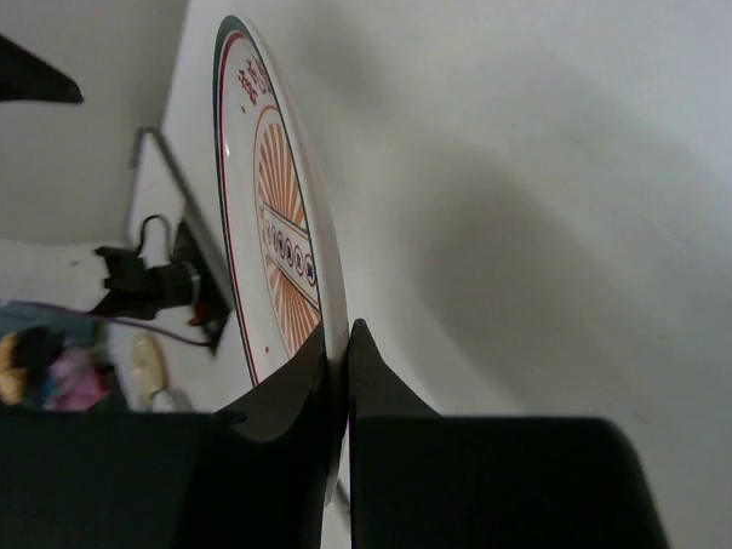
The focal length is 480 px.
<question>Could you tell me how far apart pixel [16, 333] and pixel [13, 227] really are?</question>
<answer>1890 millimeters</answer>
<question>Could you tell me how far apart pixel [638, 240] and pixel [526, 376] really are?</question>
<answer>111 millimeters</answer>
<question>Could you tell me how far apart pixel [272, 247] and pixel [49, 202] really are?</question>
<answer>829 millimeters</answer>
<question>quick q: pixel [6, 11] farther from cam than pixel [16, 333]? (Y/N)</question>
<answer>N</answer>
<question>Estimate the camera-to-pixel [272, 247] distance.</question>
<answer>210 millimeters</answer>
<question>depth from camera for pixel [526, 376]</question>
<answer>310 millimeters</answer>
